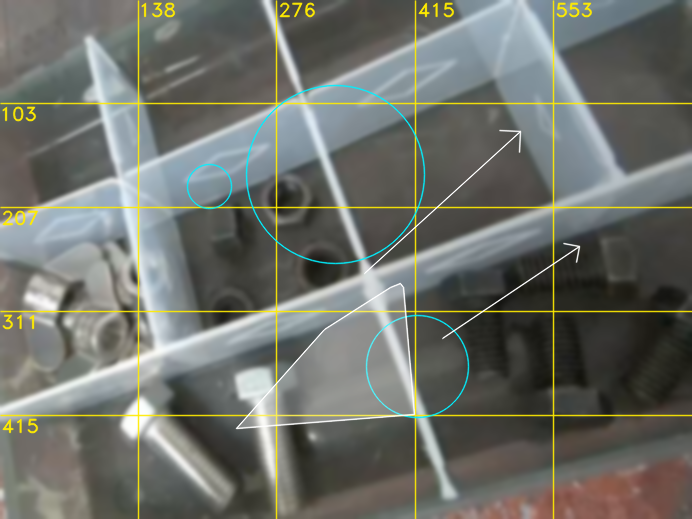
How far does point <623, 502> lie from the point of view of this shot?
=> Around 229mm
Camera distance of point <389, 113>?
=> Around 247mm
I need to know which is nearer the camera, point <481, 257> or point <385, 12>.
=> Point <481, 257>
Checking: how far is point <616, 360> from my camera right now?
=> Around 233mm
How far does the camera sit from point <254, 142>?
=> Around 220mm
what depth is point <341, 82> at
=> Around 204mm
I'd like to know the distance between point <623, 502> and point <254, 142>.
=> Around 167mm
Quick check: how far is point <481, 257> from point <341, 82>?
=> Around 74mm
